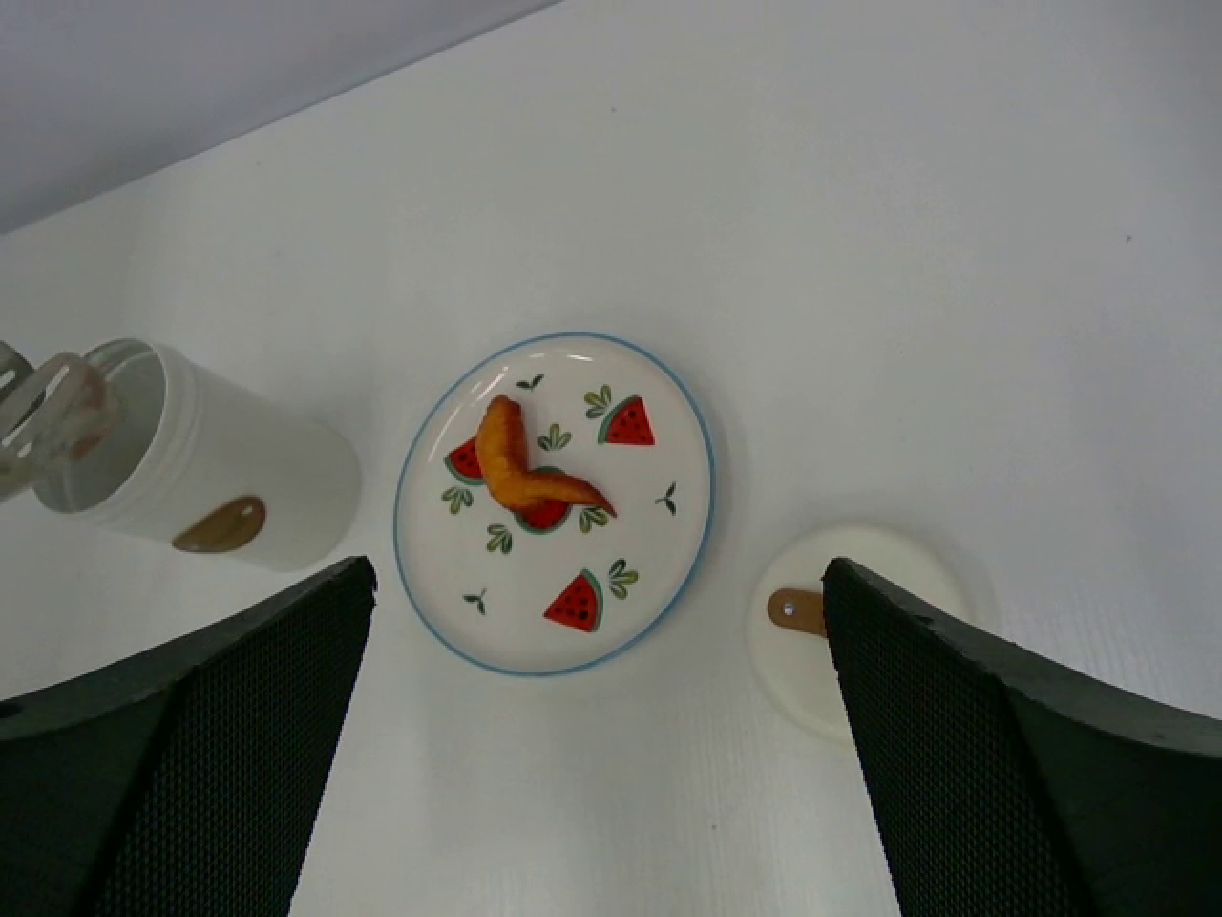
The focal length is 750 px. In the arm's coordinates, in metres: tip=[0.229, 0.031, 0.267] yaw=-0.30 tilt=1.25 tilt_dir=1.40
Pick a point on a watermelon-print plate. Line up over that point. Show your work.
Watermelon-print plate: pixel (548, 591)
Where the gripper would land: (779, 670)
Error right in the picture ≈ -0.129 m
Error up in the picture ≈ 0.049 m
Picture right, in the arm's axes = (cos(yaw), sin(yaw)) = (cos(-0.30), sin(-0.30)) = (0.955, -0.296)
Picture up, in the arm's axes = (-sin(yaw), cos(yaw)) = (0.296, 0.955)
Move = error right * picture right + error up * picture up = -0.129 * (0.955, -0.296) + 0.049 * (0.296, 0.955) = (-0.109, 0.085) m
Target = tip + move = (0.229, 0.031) + (-0.109, 0.085) = (0.120, 0.116) m
Length of the move = sqrt((-0.109)^2 + 0.085^2) = 0.138 m
Lined up to begin with (within 0.02 m)? 0.138 >= 0.02, so no
